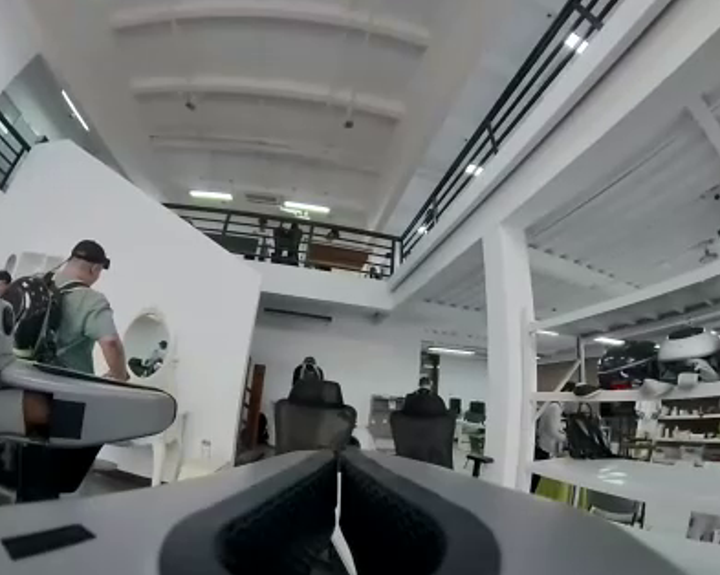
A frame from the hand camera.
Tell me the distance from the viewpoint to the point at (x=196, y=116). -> about 4.90 metres
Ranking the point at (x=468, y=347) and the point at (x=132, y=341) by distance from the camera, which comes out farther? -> the point at (x=468, y=347)
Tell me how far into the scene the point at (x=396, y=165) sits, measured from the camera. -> about 5.28 metres
